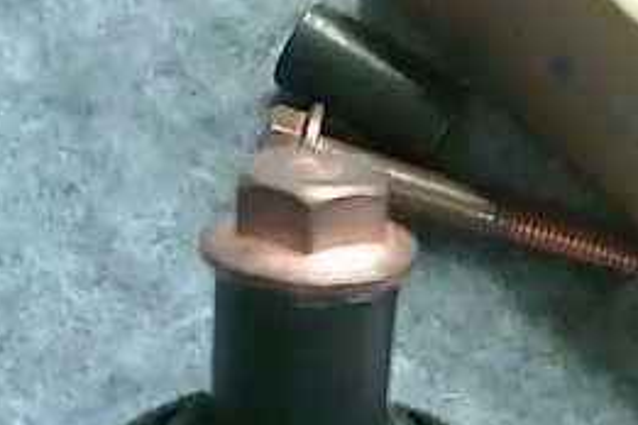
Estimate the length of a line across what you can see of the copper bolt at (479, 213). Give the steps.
True size ≈ 7.0 cm
Endpoints: (270, 120), (607, 270)
Apparent size = sqrt((607 - 270)^2 + (270 - 120)^2) = 369 px
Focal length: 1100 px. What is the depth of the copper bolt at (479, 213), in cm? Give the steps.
Distance = focal length * true size / apparent size = 1100 * 7.0 / 369 = 20.9 cm
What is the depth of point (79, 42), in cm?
21.6
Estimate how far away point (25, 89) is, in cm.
21.1
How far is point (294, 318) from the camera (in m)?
0.10
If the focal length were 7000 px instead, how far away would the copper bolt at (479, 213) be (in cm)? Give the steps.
Distance = focal length * true size / apparent size = 7000 * 7.0 / 369 = 132.8 cm
